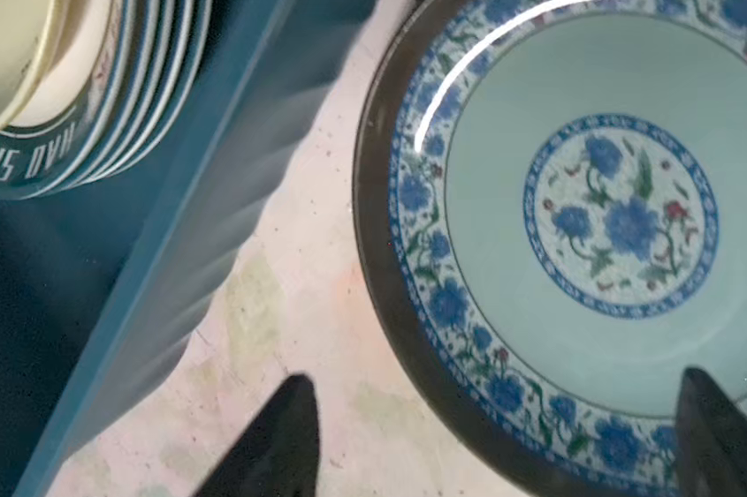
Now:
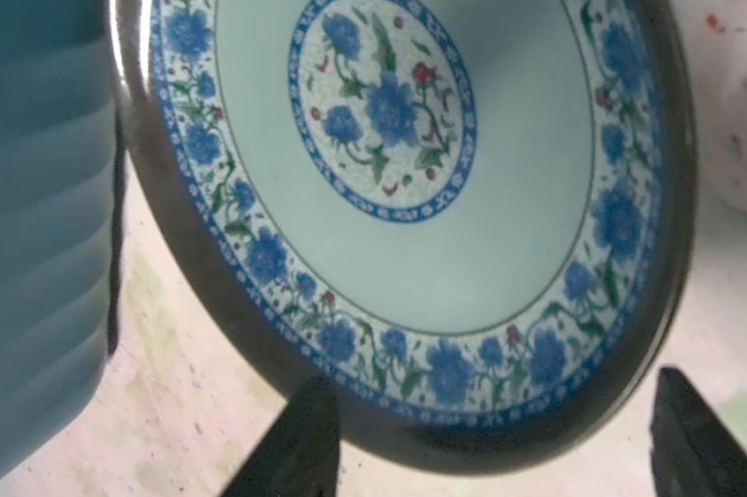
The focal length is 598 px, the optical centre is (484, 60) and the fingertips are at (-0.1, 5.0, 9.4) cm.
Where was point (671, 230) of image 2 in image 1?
out of view
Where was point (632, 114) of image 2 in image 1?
out of view
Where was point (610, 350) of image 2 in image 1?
out of view
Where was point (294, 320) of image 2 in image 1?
[466, 366]
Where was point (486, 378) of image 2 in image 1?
[658, 457]
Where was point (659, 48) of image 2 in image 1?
out of view
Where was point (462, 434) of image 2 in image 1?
out of view
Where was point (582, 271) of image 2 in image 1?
out of view
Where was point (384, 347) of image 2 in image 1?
[552, 408]
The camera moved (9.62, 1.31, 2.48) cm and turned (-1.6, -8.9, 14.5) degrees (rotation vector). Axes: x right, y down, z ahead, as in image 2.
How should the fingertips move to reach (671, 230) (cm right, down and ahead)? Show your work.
Match in image 1: out of view, so can't triangulate
Depth by eye ≈ 9.4 cm
Right of the camera ≈ 2.9 cm
Down from the camera ≈ 2.5 cm
Offset = (right, down, depth) - fingertips = (2.9, 2.5, 9.4) - (-0.1, 5.0, 9.4) = (3.0, -2.5, 0.0) cm
Between the fingers? no
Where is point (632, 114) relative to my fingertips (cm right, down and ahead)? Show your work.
Match in image 1: out of view, so can't triangulate
Depth by eye ≈ 10.0 cm
Right of the camera = (x - centre x) * depth / focal length = (632 - 484) * 10.0 / 598 = 2.5 cm
Down from the camera = (y - centre y) * depth / focal length = (114 - 60) * 10.0 / 598 = 0.9 cm
Offset = (right, down, depth) - fingertips = (2.5, 0.9, 10.0) - (-0.1, 5.0, 9.4) = (2.6, -4.1, 0.6) cm
Between the fingers? no
